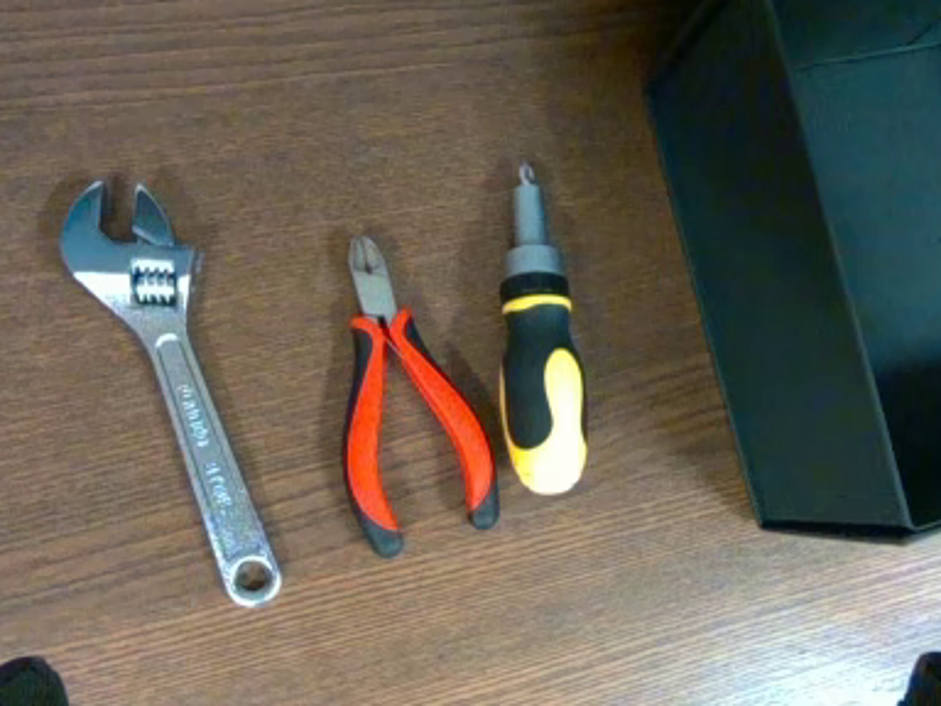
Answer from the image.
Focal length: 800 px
If the aim is to nudge the silver wrench at [138, 273] so it ends up further from the yellow-black screwdriver at [540, 373], should the gripper contact the silver wrench at [138, 273] on its left or right side from the camera's perspective?
a: right
b: left
a
Relative to the silver wrench at [138, 273], does the gripper go toward or away from it when sliding slightly right in the camera's view?
a: away from
b: toward
a
